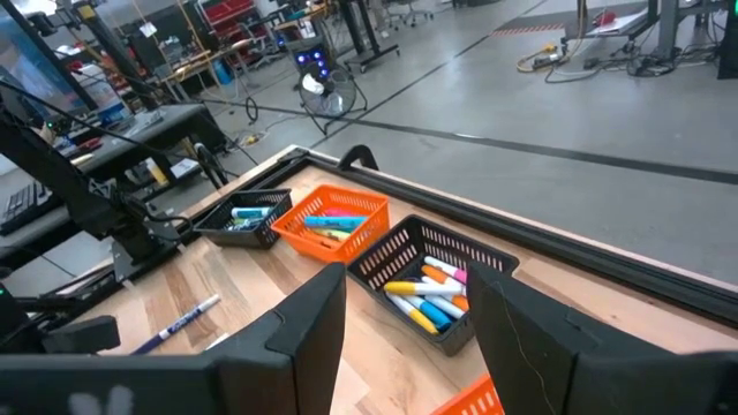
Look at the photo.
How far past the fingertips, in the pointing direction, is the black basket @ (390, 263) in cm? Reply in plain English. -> Roughly 30.0 centimeters.
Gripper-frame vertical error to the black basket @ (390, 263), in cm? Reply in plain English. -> It's 16.2 centimeters down.
